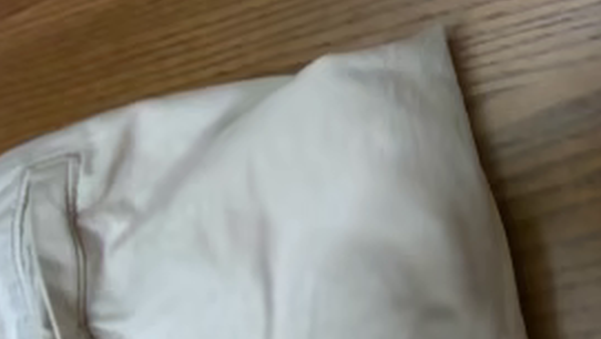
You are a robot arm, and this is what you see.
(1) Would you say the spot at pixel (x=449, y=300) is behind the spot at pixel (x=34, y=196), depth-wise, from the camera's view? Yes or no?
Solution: no
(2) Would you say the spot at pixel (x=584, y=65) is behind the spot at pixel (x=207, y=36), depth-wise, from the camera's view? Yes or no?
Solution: no
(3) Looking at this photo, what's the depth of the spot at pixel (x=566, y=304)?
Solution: approx. 9.8 in
